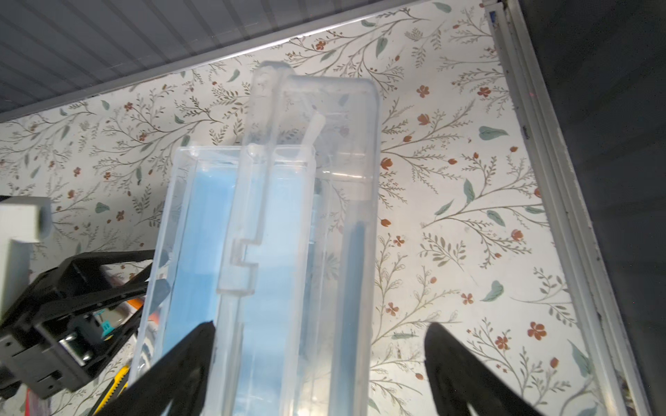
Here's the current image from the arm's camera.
From the camera's viewpoint, the closer of point (x=392, y=312) and point (x=88, y=171) is point (x=392, y=312).
The photo places point (x=480, y=311) at a depth of 25.6 cm.
The distance from the camera to point (x=517, y=143) is 28.1 cm.
